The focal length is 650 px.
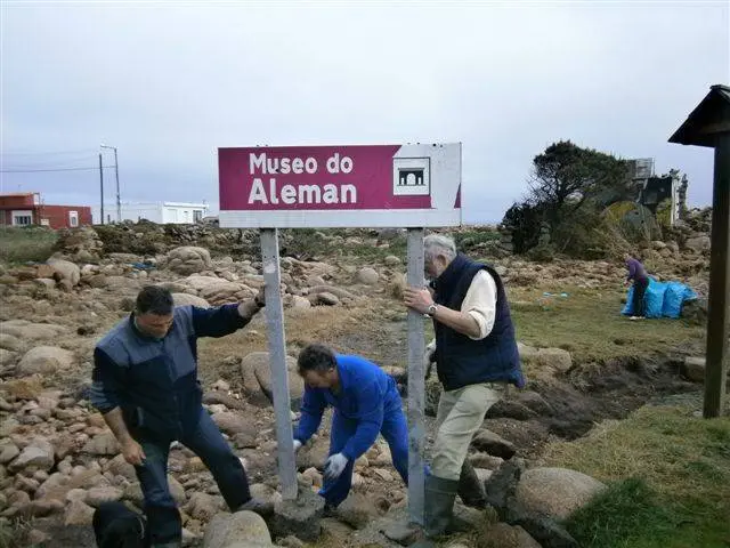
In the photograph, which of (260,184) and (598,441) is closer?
(260,184)

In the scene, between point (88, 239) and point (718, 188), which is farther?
point (88, 239)

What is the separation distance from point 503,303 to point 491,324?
0.81 ft

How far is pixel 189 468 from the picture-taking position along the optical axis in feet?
18.7

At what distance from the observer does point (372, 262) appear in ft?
73.1

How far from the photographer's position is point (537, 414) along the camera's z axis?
7.36m

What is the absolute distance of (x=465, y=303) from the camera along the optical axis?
3658mm

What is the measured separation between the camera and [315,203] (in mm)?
3811

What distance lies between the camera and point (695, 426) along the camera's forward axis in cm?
596

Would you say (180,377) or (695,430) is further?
(695,430)

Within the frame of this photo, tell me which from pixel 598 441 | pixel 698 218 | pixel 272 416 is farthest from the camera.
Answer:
pixel 698 218

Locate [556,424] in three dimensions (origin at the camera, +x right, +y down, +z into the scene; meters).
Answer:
(2.11, 1.66, 7.14)

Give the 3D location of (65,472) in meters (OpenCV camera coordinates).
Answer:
(-2.56, 1.69, 5.54)

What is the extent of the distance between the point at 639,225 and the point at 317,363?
22.1m

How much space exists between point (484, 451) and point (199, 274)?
11026 mm

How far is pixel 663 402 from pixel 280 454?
208 inches

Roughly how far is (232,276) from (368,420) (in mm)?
12091

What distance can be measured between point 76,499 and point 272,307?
2.34m

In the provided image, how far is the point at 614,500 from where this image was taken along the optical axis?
4094mm

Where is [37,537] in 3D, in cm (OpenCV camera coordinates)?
(-217, 174, 429)

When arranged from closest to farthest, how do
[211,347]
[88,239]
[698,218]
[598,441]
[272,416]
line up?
[598,441] → [272,416] → [211,347] → [88,239] → [698,218]

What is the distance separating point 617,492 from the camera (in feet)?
13.7

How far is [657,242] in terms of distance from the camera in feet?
73.6
